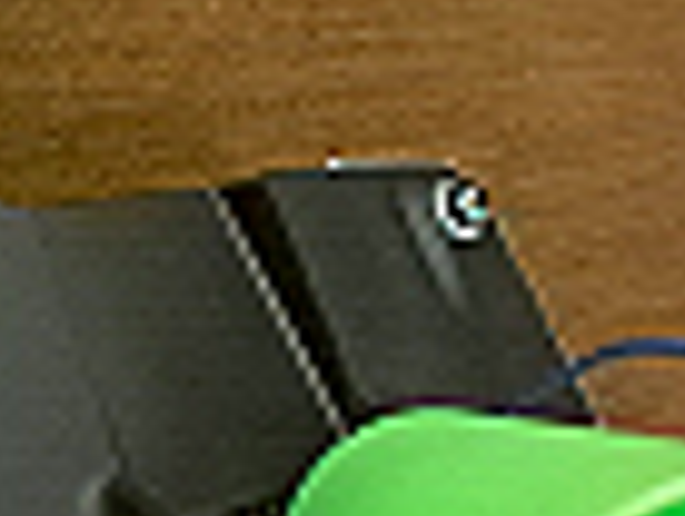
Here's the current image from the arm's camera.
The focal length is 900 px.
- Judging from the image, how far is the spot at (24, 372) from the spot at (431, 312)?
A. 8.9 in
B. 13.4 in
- B
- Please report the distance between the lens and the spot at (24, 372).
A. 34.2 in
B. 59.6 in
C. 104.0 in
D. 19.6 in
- D
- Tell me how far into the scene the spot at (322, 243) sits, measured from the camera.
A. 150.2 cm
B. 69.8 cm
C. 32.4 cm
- B
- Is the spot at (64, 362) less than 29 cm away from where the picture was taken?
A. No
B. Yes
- A
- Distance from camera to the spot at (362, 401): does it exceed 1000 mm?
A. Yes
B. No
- B
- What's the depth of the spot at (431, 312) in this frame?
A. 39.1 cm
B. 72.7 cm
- B
